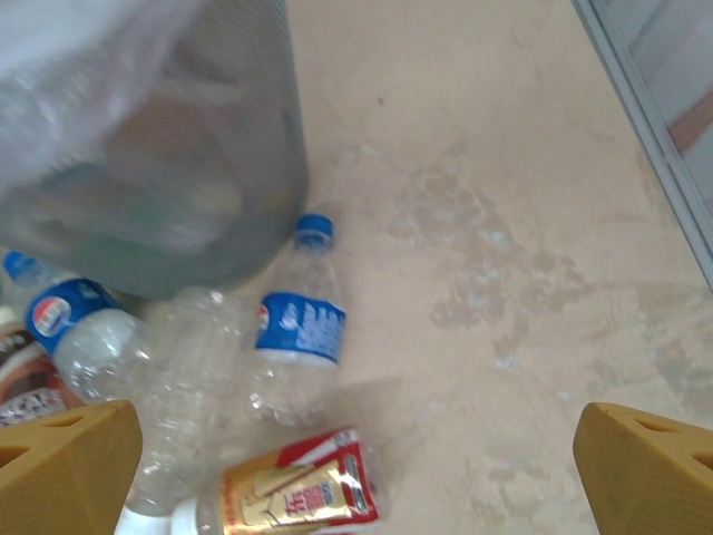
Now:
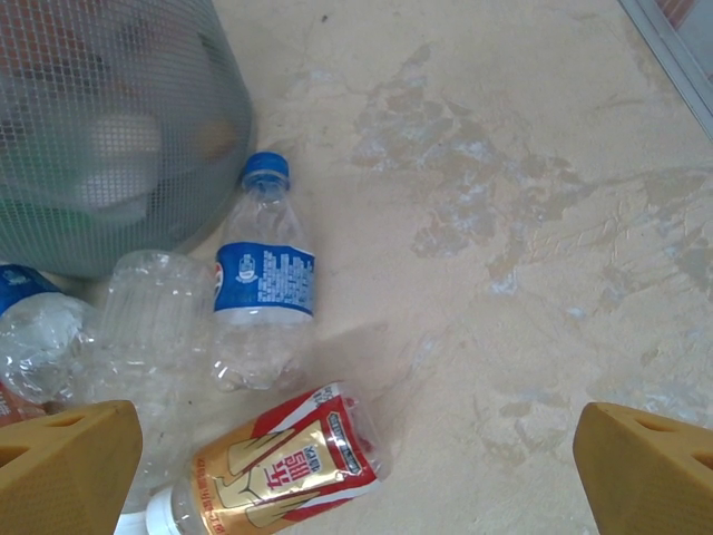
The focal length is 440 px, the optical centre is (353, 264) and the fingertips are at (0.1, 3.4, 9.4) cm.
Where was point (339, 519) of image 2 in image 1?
out of view
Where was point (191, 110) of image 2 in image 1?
[268, 181]
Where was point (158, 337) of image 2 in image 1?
[206, 365]
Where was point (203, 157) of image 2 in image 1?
[264, 213]
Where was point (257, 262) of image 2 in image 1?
[299, 312]
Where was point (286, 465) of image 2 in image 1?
[304, 495]
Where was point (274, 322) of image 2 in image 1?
[306, 367]
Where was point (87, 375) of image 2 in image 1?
[140, 388]
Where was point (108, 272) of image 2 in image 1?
[167, 298]
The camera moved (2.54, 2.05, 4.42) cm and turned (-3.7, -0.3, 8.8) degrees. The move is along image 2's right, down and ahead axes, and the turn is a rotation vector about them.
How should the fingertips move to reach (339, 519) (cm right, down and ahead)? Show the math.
Match in image 1: out of view, so can't triangulate
Estimated depth ≈ 26.3 cm
Right of the camera ≈ -0.9 cm
Down from the camera ≈ 15.4 cm
From the fingertips = (right, down, depth) - fingertips = (-0.9, 15.4, 26.3) - (0.1, 3.4, 9.4) = (-1.0, 12.0, 16.9) cm
Between the fingers? no
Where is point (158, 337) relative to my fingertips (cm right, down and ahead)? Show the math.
Match in image 1: (206, 365)
Lens distortion: small
Corrected for the turn = (206, 365) rotated by (3.7, 0.3, -8.8) degrees = (225, 356)
Parallax in x = 225 - 158 = 67 px
Pixels from centre = 225 - 353 = -128 px
Depth = (focal length × move right - pixels from centre × move ahead) / parallax = (440 × 2.54 - (-128) × 4.42) / 67 = (1117.6 - (-565.76)) / 67 = 1683.36 / 67 = 25.1 cm
Right of the camera = (x - centre x) × depth / focal length = (158 - 353) × 25.1 / 440 = -11.1 cm
Down from the camera = (y - centre y) × depth / focal length = (337 - 264) × 25.1 / 440 = 4.2 cm
From the fingertips = (right, down, depth) - fingertips = (-11.1, 4.2, 25.1) - (0.1, 3.4, 9.4) = (-11.2, 0.8, 15.7) cm
Between the fingers? no
